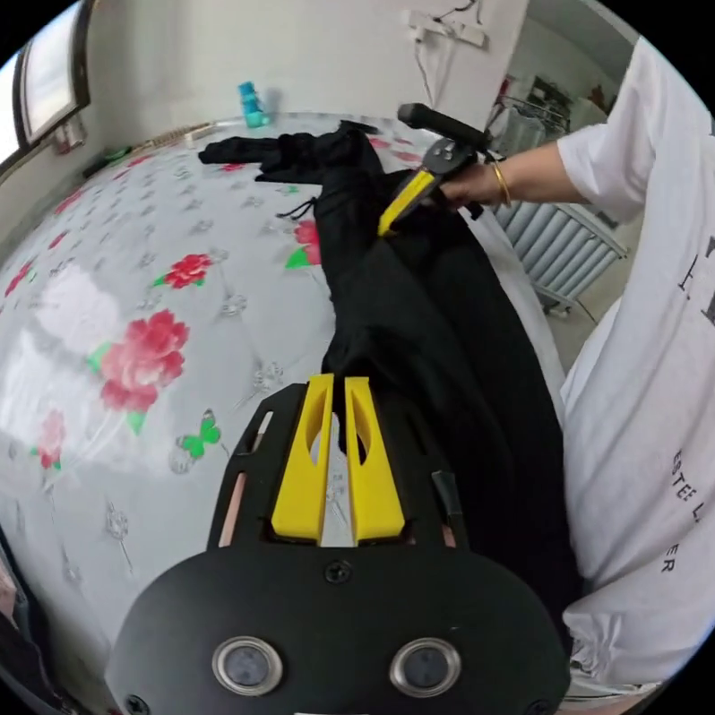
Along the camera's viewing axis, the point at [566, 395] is 27.7 centimetres out.
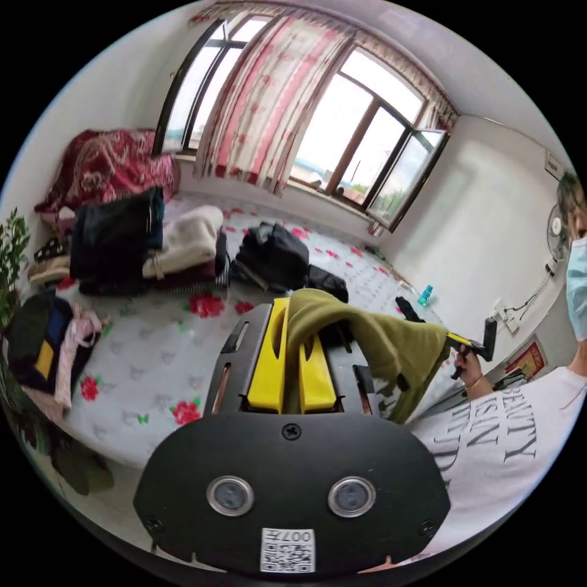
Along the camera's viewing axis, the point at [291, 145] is 108.5 centimetres out.
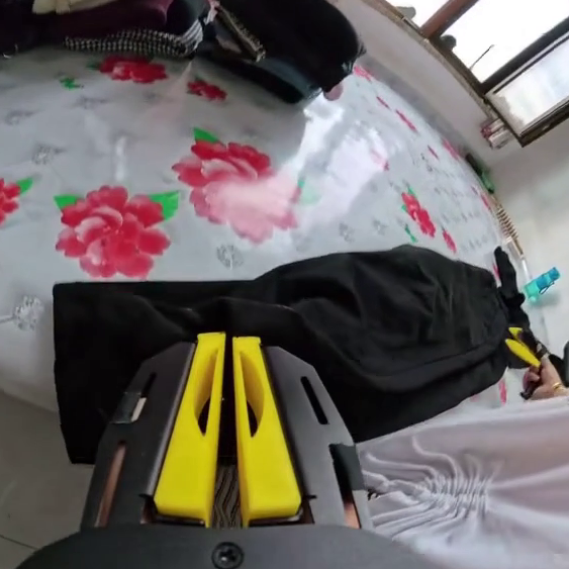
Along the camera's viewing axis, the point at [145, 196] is 29.4 centimetres out.
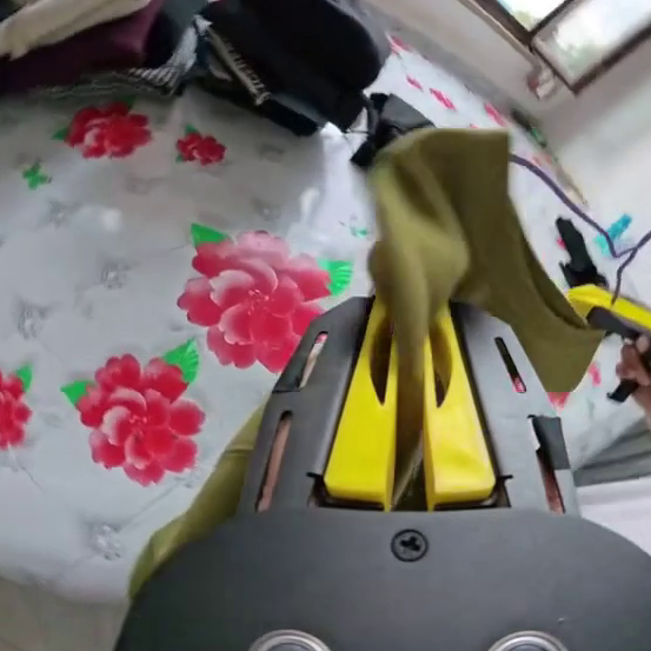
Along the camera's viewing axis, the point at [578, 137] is 129.4 centimetres out.
